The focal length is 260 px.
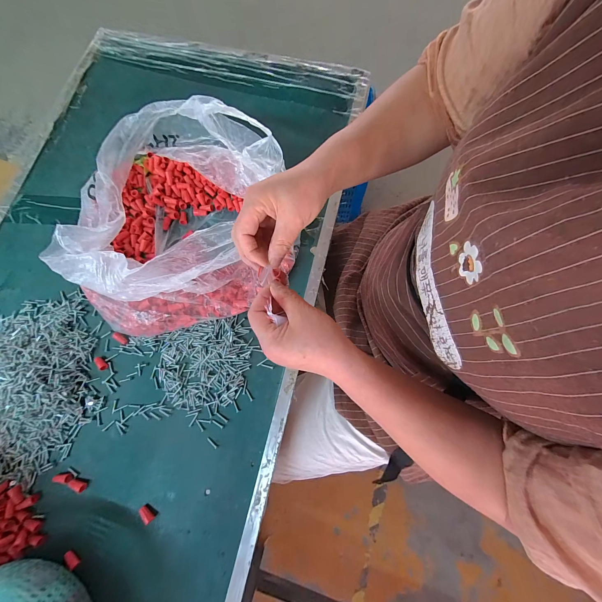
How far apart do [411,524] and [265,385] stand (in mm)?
1061

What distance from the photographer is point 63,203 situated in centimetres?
48.5

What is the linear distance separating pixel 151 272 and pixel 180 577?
1.337 ft

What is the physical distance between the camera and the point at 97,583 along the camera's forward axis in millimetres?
349

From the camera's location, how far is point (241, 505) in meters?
0.369

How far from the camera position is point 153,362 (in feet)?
1.350

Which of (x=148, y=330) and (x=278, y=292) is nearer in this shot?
(x=278, y=292)

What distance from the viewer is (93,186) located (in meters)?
0.443

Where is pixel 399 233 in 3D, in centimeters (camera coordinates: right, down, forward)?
(13.7, -9.4, 36.0)

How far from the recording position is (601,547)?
15.7 cm

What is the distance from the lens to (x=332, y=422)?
408 mm

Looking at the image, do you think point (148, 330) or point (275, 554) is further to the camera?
point (275, 554)

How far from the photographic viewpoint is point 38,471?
378 mm

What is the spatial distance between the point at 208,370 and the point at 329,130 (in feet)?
1.636

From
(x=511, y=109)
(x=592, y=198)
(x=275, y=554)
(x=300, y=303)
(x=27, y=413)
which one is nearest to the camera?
(x=592, y=198)

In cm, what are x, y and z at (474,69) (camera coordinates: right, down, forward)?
(15.4, -20.5, 23.1)

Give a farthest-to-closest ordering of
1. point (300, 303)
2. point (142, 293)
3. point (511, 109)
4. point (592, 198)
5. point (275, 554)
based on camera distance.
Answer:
point (275, 554) > point (142, 293) > point (300, 303) > point (511, 109) > point (592, 198)

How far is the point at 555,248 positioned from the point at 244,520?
458 mm

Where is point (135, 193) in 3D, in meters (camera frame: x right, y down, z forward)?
(-0.293, -0.191, 0.461)

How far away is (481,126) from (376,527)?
127.9cm

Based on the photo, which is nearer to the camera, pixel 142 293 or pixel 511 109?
pixel 511 109

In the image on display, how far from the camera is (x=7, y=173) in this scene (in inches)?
59.23

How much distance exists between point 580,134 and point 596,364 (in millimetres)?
126
